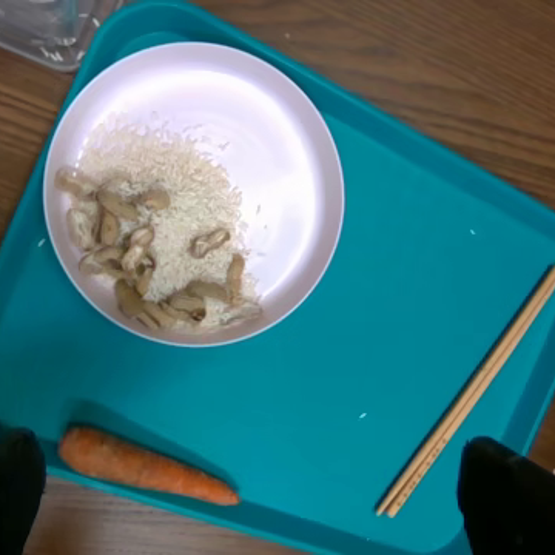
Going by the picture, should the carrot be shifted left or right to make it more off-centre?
Left
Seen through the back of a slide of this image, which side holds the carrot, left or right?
Right
